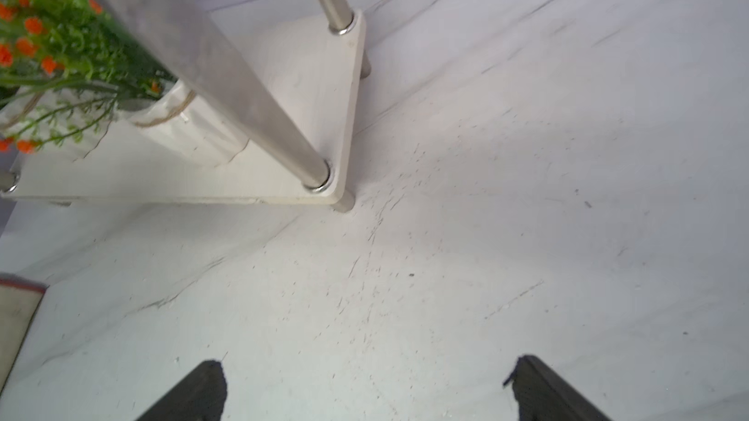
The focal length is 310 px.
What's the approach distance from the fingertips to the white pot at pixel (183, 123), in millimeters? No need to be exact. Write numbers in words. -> One hundred eighty-nine millimetres
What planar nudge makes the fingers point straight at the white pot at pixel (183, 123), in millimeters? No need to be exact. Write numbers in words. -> One hundred fifty-three millimetres left; twenty-six millimetres up
